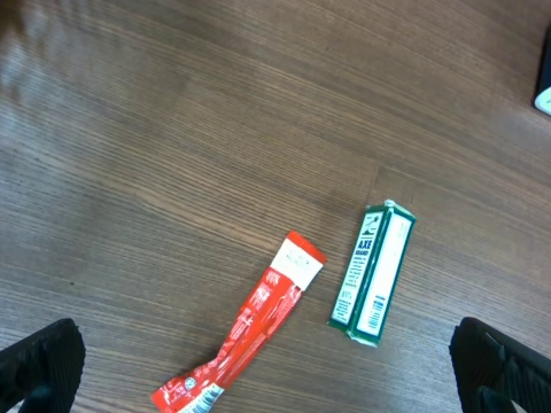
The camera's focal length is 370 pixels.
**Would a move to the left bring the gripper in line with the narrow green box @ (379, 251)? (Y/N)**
N.

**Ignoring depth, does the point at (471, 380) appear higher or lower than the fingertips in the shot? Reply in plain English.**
The point at (471, 380) is lower in the shot.

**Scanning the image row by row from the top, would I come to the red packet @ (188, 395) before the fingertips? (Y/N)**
N.

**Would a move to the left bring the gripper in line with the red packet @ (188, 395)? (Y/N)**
Y.

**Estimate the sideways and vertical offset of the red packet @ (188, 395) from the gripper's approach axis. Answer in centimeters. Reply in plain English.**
In the gripper's own frame, pointing the fingers straight at the red packet @ (188, 395) calls for a shift of 5.1 cm left and 14.1 cm down.

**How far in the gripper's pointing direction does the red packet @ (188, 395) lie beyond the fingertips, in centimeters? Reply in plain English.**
Ignoring sideways offset, the red packet @ (188, 395) is ahead of the fingertips along the gripper's pointing direction by 9.0 cm.

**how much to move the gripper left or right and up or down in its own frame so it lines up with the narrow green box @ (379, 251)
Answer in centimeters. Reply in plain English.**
The sideways and vertical offset from the gripper's axis to the narrow green box @ (379, 251) is 7.7 cm right and 7.0 cm down.

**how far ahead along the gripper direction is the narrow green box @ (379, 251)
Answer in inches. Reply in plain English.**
The fingertips would draw even with the narrow green box @ (379, 251) after a forward move of 5.9 in.

